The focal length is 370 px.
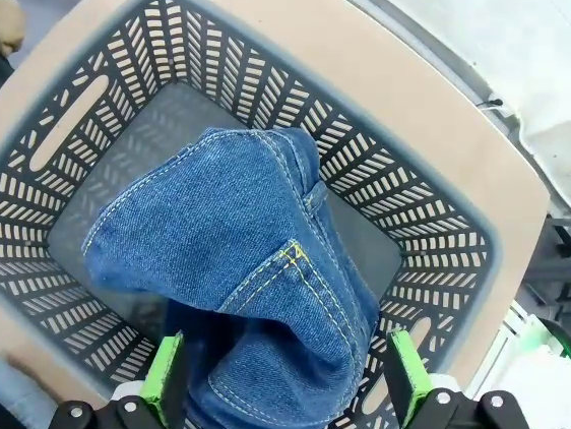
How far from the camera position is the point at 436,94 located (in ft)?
1.242

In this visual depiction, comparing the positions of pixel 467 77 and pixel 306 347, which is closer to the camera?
pixel 306 347

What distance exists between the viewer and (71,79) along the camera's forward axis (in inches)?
7.55

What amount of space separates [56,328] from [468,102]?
1.502 ft

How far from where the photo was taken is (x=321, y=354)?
155 millimetres

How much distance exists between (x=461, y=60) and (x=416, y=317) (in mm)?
1530

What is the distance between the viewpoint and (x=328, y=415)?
0.182 m

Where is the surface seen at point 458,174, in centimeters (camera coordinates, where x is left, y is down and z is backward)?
(-19.0, -4.5, -37.1)

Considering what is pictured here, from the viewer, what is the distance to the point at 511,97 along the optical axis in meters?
1.366

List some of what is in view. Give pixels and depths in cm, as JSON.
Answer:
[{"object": "dark blue bottoms", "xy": [248, 284], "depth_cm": 15.2}, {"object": "basket", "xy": [35, 151], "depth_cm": 20.1}]

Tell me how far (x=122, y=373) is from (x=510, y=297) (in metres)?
0.404

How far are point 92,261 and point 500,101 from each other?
171.8 cm

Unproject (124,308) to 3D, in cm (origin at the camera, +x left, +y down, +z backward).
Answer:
(13.7, 7.9, -28.4)

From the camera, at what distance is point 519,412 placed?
7.7 cm

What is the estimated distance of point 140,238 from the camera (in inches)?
5.94

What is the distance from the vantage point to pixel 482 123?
0.388 meters

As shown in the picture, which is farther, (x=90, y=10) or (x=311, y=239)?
(x=90, y=10)

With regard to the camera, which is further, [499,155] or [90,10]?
[499,155]
